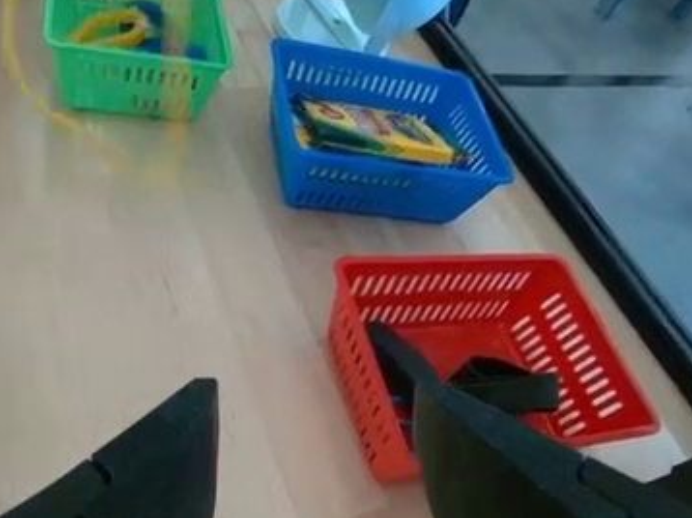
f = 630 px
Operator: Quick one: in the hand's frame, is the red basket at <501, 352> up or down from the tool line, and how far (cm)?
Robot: 11.2cm down
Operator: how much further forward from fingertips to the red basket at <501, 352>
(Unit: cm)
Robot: 25.7cm
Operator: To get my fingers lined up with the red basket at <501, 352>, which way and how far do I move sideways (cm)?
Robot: 13.5cm right
